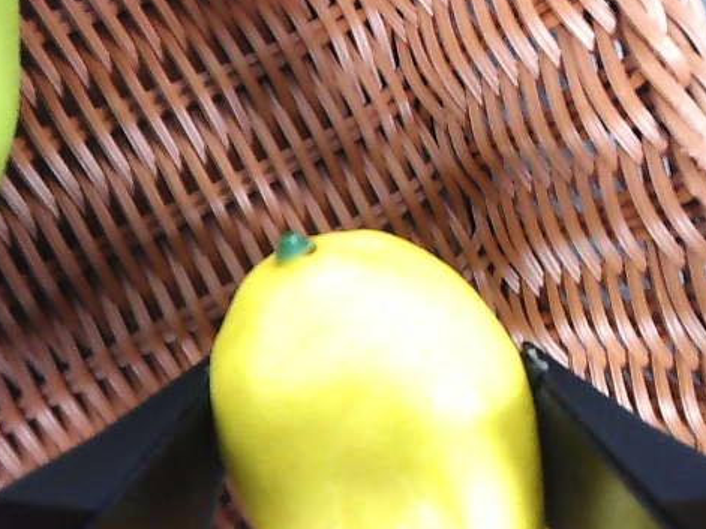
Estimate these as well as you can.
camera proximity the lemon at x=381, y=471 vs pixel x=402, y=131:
the lemon at x=381, y=471
